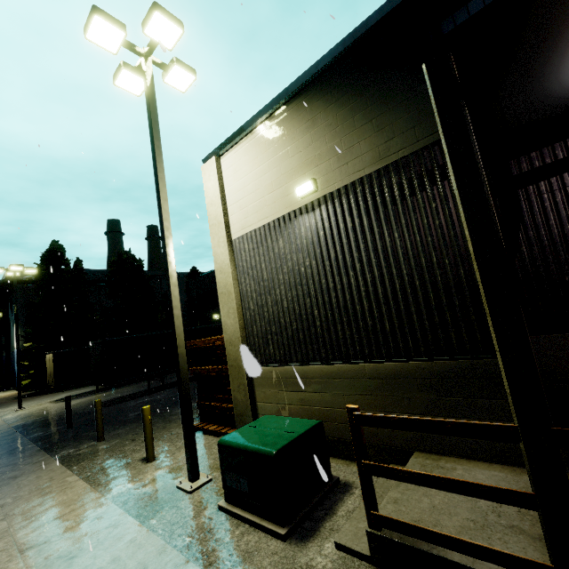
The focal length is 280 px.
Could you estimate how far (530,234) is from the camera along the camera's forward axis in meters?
5.40

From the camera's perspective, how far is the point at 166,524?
15.3 feet

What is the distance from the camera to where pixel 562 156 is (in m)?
5.11

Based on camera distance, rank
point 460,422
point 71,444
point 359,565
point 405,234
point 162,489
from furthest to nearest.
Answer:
point 71,444, point 162,489, point 405,234, point 359,565, point 460,422

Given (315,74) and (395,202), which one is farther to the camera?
(315,74)

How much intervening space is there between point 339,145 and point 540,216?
4002 millimetres

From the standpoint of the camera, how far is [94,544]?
4.13 m

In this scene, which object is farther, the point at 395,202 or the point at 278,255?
the point at 278,255

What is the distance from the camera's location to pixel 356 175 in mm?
5520

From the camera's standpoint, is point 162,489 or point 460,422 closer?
point 460,422

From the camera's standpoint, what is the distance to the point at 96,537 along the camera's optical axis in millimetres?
4281

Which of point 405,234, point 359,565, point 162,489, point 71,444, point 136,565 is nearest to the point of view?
point 359,565

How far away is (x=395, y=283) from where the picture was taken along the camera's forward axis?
506 centimetres

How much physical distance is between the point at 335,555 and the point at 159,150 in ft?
26.3

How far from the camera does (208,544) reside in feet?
13.2

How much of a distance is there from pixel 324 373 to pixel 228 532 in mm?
3038

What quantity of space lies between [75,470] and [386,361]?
28.0ft

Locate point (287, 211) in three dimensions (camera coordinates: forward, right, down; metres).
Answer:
(6.64, 0.07, -1.71)

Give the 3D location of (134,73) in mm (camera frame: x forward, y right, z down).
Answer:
(7352, -3871, -5456)

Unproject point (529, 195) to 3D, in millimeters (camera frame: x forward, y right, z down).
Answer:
(5402, 4651, -1697)

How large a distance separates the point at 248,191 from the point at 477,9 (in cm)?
532

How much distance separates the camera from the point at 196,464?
5777 millimetres

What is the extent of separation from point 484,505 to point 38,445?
1370cm
